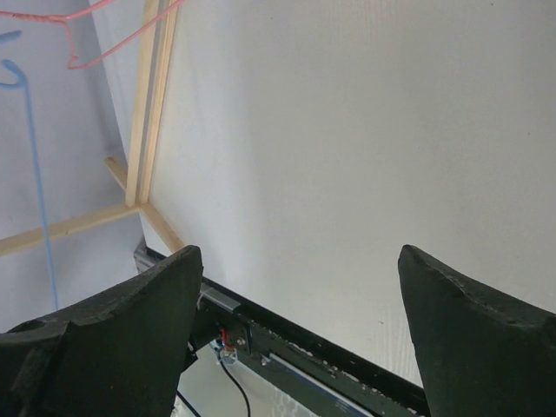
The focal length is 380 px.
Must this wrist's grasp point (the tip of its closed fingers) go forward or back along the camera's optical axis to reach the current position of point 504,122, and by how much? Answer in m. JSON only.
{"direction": "forward", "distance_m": 0.129}

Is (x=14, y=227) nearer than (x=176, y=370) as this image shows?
No

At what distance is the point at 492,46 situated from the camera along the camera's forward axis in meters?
0.268

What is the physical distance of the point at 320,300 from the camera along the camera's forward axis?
50.2 centimetres

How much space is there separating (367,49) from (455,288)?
0.300 m

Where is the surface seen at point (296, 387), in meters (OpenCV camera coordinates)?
(0.031, 0.291, 0.605)

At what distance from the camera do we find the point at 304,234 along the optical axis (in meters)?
0.481

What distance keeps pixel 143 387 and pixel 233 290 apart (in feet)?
1.872

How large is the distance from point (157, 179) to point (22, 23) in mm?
351

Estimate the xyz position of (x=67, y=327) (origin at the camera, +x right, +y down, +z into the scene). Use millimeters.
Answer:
(-40, 23, 73)

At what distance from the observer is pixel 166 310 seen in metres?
0.110

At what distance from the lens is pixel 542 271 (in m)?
0.292

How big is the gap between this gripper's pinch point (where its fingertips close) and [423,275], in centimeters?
5.0

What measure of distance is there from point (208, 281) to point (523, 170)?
0.563 meters

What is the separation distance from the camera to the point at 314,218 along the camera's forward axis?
459 mm

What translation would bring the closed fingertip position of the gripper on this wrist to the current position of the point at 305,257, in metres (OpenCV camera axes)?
(0.028, 0.048, 0.345)

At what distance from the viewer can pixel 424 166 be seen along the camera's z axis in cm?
33.7

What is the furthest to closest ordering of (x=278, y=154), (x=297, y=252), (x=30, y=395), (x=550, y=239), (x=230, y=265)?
(x=230, y=265), (x=297, y=252), (x=278, y=154), (x=550, y=239), (x=30, y=395)

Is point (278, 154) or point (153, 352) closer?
point (153, 352)

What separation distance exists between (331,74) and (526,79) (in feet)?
0.583

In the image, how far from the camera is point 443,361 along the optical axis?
0.324 ft

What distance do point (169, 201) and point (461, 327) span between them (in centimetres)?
66.8

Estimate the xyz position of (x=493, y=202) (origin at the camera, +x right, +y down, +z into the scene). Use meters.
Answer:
(0.182, -0.005, 0.303)

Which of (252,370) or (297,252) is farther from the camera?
(252,370)

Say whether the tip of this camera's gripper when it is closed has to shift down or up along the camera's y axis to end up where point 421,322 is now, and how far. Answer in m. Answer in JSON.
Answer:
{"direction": "down", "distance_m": 0.020}

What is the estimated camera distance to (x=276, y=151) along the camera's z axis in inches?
18.41

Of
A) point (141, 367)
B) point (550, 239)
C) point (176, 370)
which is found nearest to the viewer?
point (141, 367)
